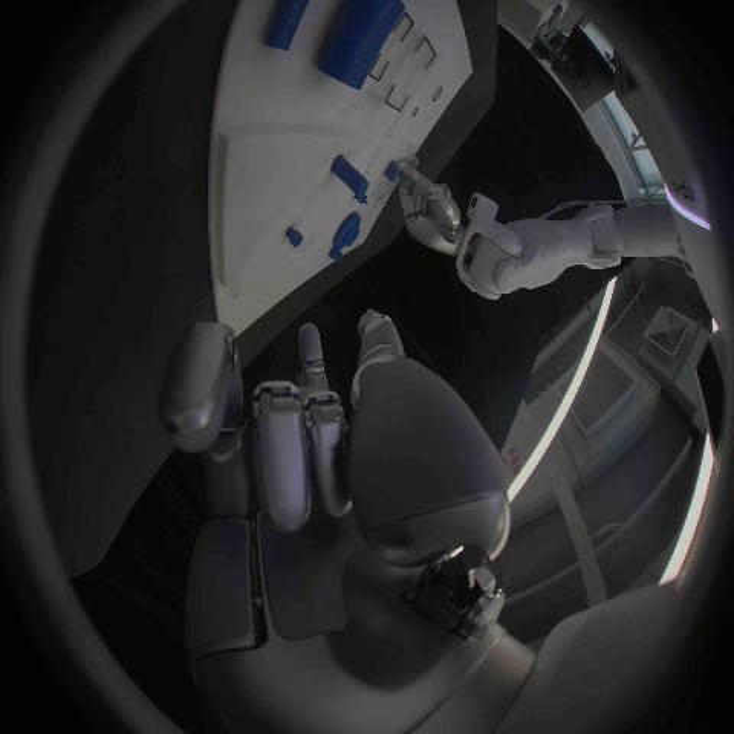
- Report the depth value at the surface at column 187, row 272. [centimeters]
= 12.9
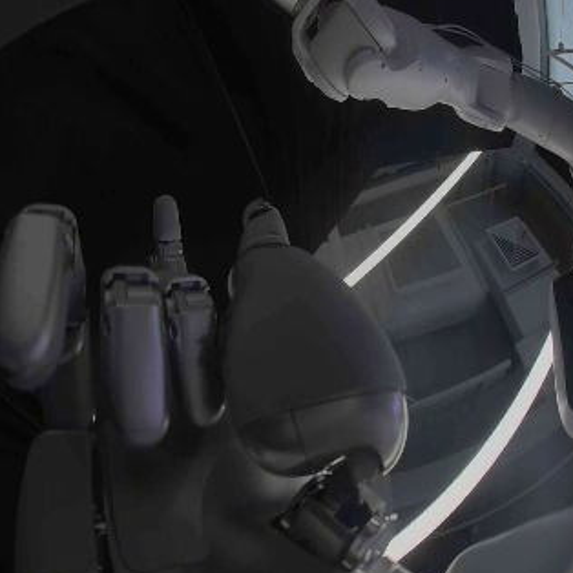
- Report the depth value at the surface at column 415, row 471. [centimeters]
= 162.8
